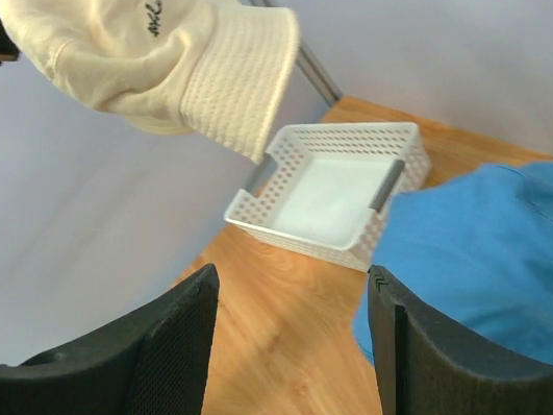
If the image were mirrored left-to-right, which side would the beige hat seen at x=146, y=42 be on relative to the blue hat seen at x=535, y=249, right or left? Right.
To push the blue hat seen at x=535, y=249 off the nearer of the photo's left and right edges, which side of it do I poke, right or left? Left.
If the image were cropped to keep only x >= width / 2, would the beige hat seen at x=146, y=42 be cut out? Yes.
